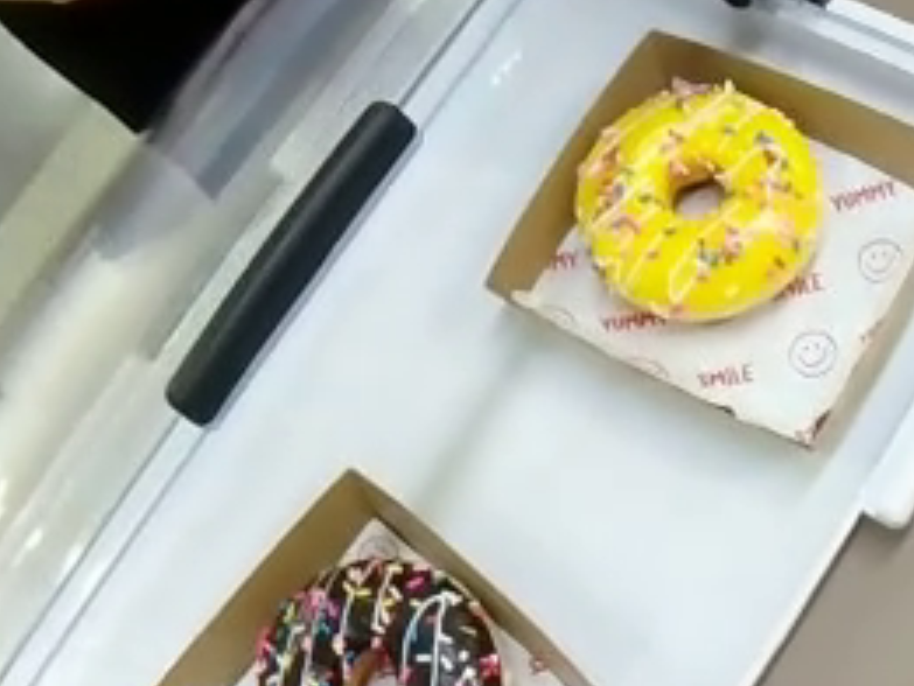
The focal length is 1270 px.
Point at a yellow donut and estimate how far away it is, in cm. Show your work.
Position in the image: (677, 264)
Edges: (592, 257), (808, 149)
Size in pixels = sqrt((808 - 592)**2 + (257 - 149)**2) = 241 px
Real size ~ 9.0 cm
Depth = focal length * real size / size in pixels = 1270 * 9.0 / 241 = 47.4 cm
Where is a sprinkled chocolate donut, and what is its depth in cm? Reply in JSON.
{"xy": [372, 614], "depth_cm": 42.7}
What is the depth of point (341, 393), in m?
0.510
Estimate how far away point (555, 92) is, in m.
0.534
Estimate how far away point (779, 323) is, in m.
0.470
